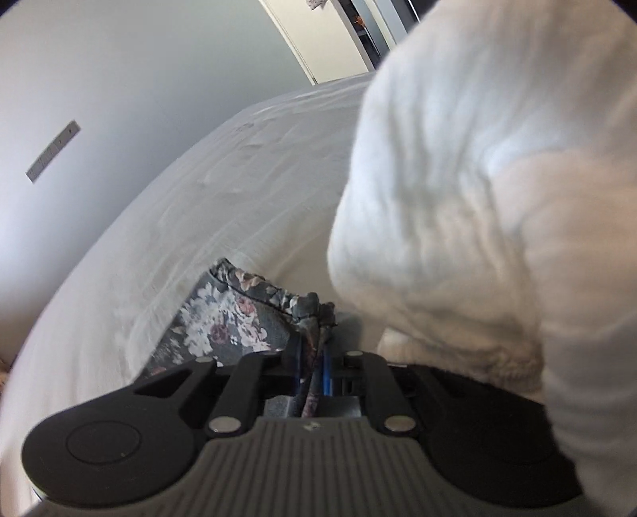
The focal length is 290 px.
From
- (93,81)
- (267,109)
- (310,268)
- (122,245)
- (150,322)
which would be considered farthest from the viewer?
(93,81)

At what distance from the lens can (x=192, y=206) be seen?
1.498ft

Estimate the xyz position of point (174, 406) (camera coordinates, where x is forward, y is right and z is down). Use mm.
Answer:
(60, -33, 33)

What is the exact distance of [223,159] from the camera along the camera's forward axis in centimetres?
56.5

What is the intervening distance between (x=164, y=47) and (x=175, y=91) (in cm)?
35.0

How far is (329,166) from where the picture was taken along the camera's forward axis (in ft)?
1.029

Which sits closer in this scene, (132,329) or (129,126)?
(132,329)

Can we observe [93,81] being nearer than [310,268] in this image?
No

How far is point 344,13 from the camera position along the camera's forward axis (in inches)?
46.25

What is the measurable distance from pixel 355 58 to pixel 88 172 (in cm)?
175.5

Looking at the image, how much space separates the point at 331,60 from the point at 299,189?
6.399ft

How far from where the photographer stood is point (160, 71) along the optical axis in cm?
138.3

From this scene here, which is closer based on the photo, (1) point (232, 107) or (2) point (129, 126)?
(2) point (129, 126)

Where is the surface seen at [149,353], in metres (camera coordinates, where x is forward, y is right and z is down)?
(0.250, -0.160, 0.084)

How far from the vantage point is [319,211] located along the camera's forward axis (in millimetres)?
262

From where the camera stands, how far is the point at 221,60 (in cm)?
158.0

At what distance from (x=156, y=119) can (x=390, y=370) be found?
195.3 cm

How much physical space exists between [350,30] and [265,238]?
5.433 feet

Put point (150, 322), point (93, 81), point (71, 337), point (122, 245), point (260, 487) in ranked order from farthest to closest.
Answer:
point (93, 81) > point (122, 245) > point (71, 337) > point (150, 322) > point (260, 487)

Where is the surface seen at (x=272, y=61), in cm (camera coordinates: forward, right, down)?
(178.1, -29.8, -150.2)

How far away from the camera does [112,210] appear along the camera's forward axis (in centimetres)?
148.6

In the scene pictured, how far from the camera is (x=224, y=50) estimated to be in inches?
61.74

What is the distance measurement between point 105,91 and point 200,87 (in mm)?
634
